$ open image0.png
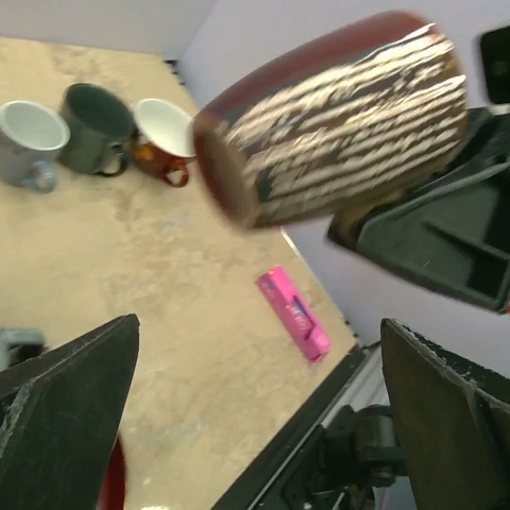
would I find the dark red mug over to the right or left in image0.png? Right.
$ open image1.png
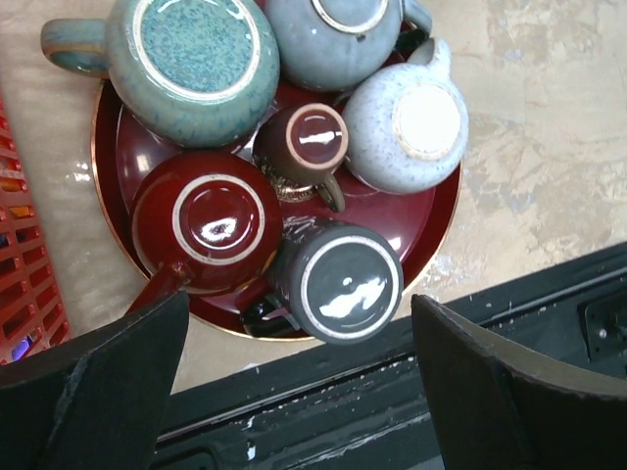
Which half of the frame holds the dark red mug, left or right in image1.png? Left.
